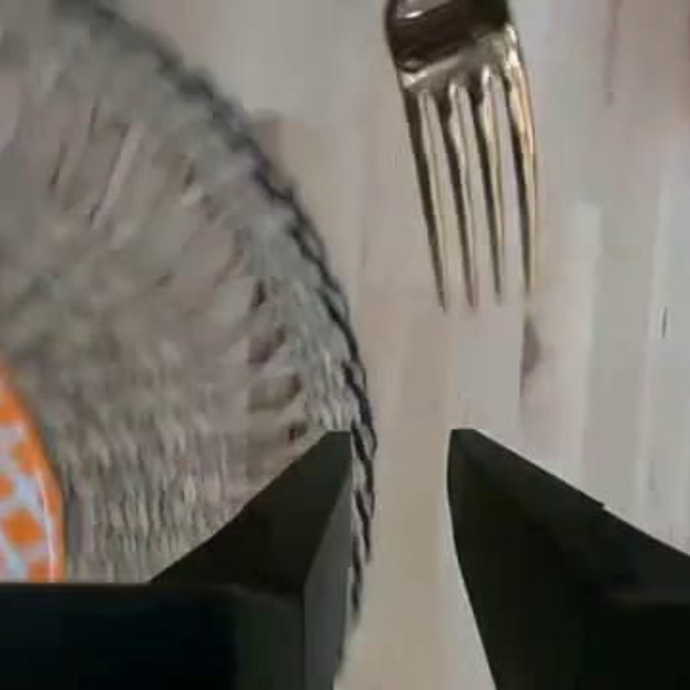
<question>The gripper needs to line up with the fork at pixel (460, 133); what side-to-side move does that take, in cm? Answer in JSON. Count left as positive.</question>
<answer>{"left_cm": -4.0}</answer>
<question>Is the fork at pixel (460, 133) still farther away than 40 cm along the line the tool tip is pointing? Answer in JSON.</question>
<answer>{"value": false}</answer>
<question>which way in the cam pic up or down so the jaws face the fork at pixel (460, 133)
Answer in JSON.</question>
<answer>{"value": "up"}</answer>
